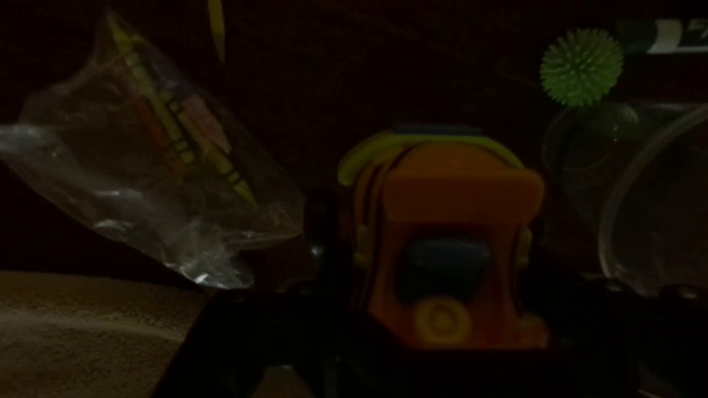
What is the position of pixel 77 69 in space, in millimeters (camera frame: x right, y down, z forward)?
(-162, -76, 234)

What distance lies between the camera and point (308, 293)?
117 mm

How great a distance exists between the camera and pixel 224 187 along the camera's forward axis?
10.01 inches

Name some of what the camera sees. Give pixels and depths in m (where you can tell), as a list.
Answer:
- clear plastic bag [139,237]
- spiky green ball [581,67]: 0.212 m
- brown cloth [83,331]: 0.308 m

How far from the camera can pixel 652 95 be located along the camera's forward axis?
0.243m

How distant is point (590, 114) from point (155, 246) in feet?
0.833

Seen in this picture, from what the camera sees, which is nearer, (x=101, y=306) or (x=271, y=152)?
(x=271, y=152)

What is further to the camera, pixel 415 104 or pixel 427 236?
pixel 415 104

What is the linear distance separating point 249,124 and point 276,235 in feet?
0.237

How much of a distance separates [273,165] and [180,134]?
0.057 m

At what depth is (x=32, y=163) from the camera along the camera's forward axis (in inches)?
8.39

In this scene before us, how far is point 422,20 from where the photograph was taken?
227 mm

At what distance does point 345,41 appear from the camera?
0.230 meters

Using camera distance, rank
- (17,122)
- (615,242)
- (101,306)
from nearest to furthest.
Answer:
(615,242), (17,122), (101,306)

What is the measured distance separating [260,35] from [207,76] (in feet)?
0.132

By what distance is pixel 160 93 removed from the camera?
234mm

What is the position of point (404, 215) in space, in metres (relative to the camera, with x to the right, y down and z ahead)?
(0.014, 0.004, 0.123)

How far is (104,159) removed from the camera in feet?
0.736
